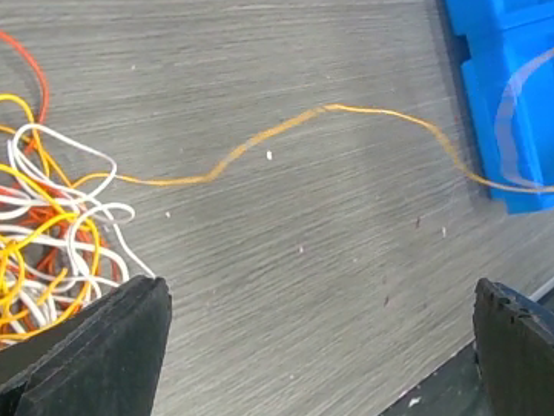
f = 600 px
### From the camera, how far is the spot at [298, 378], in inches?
Approx. 14.4 in

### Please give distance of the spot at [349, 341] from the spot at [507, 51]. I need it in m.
Approx. 0.267 m

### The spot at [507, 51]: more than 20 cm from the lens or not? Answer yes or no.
Yes

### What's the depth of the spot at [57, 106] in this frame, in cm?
Approx. 29.3 cm

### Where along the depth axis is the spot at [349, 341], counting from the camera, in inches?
Approx. 15.7 in

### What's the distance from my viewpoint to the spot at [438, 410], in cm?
Approx. 44.9 cm

